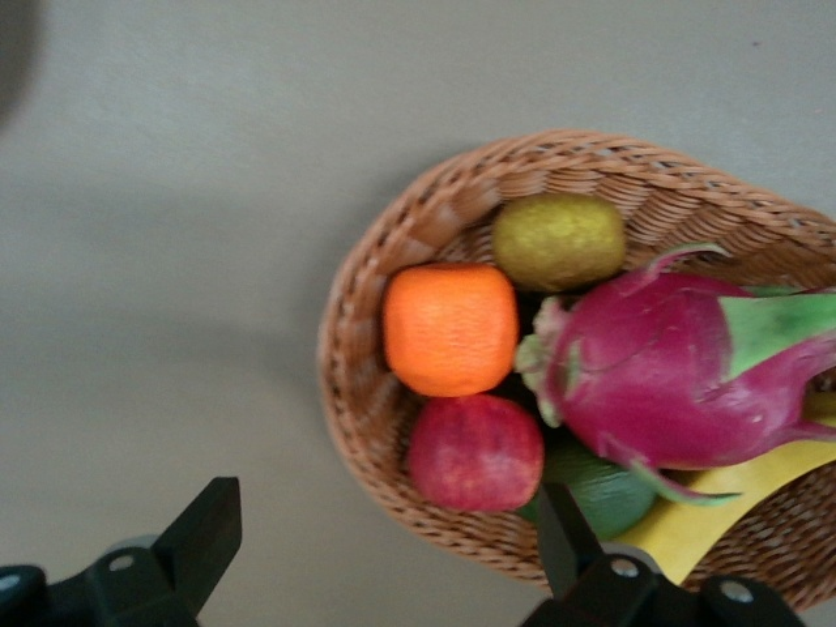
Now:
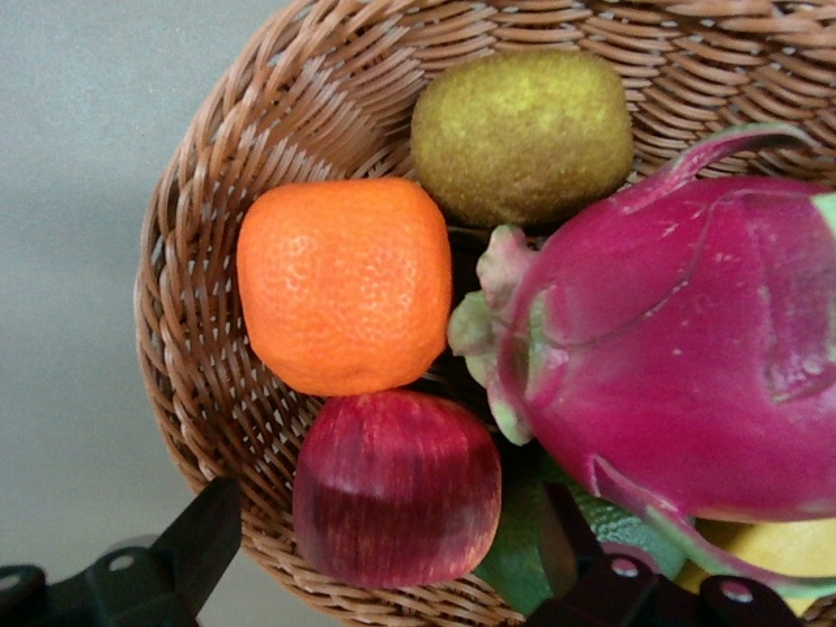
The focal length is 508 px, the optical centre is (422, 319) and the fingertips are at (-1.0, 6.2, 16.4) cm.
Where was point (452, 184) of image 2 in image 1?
[520, 271]
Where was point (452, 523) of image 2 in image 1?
[517, 473]
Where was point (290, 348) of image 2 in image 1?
[429, 369]
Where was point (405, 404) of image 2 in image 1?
[488, 402]
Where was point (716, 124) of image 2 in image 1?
[675, 231]
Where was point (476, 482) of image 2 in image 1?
[530, 450]
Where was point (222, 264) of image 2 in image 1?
[373, 309]
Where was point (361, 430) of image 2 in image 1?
[462, 418]
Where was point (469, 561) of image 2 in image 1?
[526, 495]
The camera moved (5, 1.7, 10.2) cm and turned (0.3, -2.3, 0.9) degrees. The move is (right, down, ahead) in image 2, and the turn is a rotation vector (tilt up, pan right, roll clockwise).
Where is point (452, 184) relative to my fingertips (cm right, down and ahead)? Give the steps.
In image 1: (520, 271)
Lens distortion: small
Without the rotation = (520, 271) rotated by (-0.3, 2.3, -0.9) degrees = (541, 272)
Disparity in x = 541 - 452 = 89 px
Pixels from centre = 541 - 422 = 119 px
Depth = (focal length × move right - pixels from centre × move ahead) / disparity = (508 × 5 - 119 × 10.2) / 89 = (2540 - 1213.8) / 89 = 1326.2 / 89 = 14.9 cm
Right of the camera = (x - centre x) × depth / focal length = (452 - 422) × 14.9 / 508 = 0.9 cm
Down from the camera = (y - centre y) × depth / focal length = (184 - 319) × 14.9 / 508 = -4.0 cm
Offset = (right, down, depth) - fingertips = (0.9, -4.0, 14.9) - (-1.0, 6.2, 16.4) = (1.9, -10.2, -1.5) cm
Would the fingertips close on that exact spot? no
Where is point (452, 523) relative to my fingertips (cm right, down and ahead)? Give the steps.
In image 1: (517, 473)
Lens distortion: small
Without the rotation = (517, 473) rotated by (-0.3, 2.3, -0.9) degrees = (541, 476)
Disparity in x = 541 - 452 = 89 px
Pixels from centre = 541 - 422 = 119 px
Depth = (focal length × move right - pixels from centre × move ahead) / disparity = (508 × 5 - 119 × 10.2) / 89 = (2540 - 1213.8) / 89 = 1326.2 / 89 = 14.9 cm
Right of the camera = (x - centre x) × depth / focal length = (452 - 422) × 14.9 / 508 = 0.9 cm
Down from the camera = (y - centre y) × depth / focal length = (523 - 319) × 14.9 / 508 = 6.0 cm
Offset = (right, down, depth) - fingertips = (0.9, 6.0, 14.9) - (-1.0, 6.2, 16.4) = (1.9, -0.2, -1.5) cm
Would the fingertips close on that exact spot? yes
